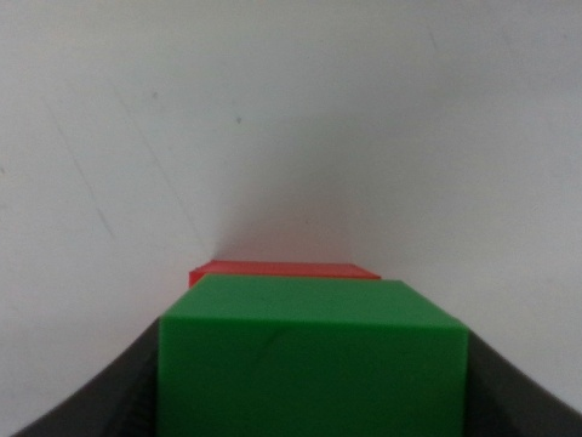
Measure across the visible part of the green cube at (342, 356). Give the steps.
Real size: about 5.3 cm
Endpoints: (159, 356), (466, 356)
Apparent size = 466 - 159 = 307 px
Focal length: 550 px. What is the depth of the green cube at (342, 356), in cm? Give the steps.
Depth = focal length * real size / apparent size = 550 * 5.3 / 307 = 9.5 cm
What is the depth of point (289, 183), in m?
0.187
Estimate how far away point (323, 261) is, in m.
0.188
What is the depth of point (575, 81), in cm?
18.9
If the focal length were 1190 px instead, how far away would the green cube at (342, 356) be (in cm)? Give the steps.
Depth = focal length * real size / apparent size = 1190 * 5.3 / 307 = 20.5 cm
